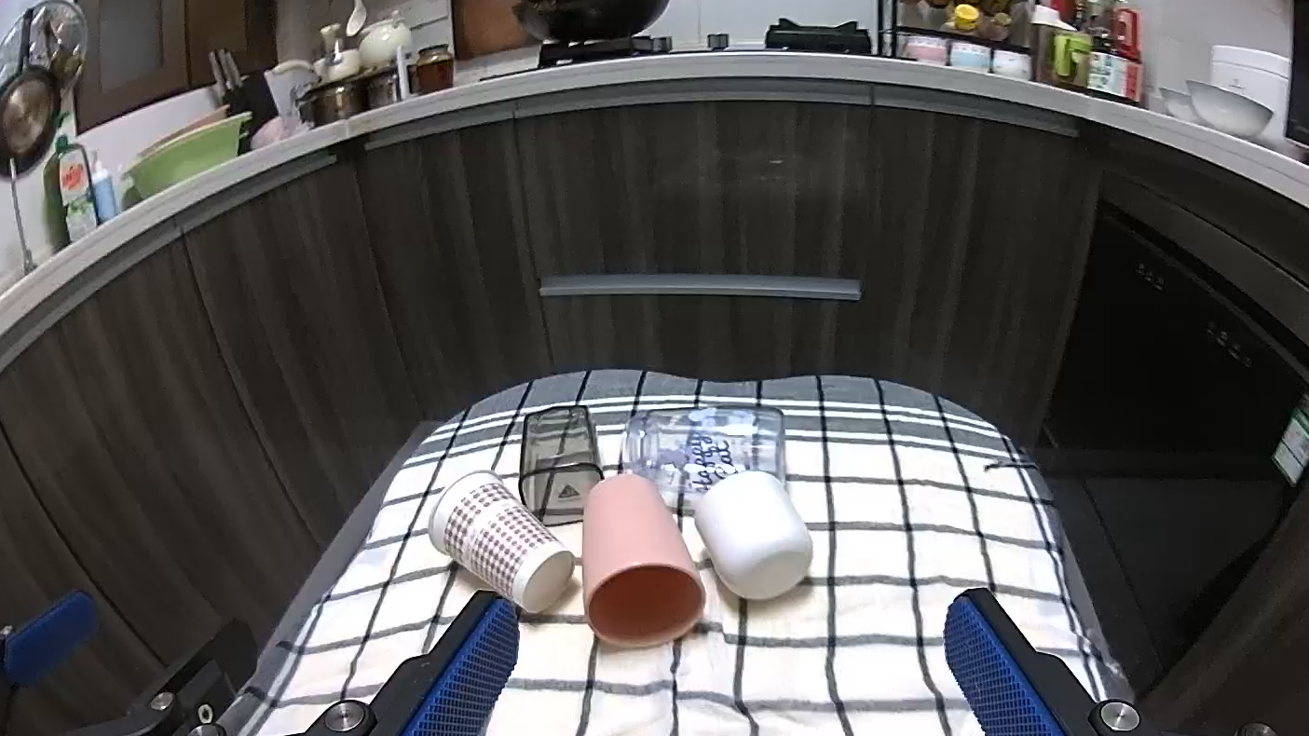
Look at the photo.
1. In which direction, leftward or rightward from the camera, would a sideways sweep of the smoky grey square tumbler located at column 558, row 465 bring it into contact with the squat white cup located at column 755, row 544? Return JSON.
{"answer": "rightward"}
2. Which way, left or right in the camera's view, would the dotted paper cup located at column 497, row 539 move if kicked on the side turned toward the squat white cup located at column 755, row 544? Return JSON.
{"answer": "left"}
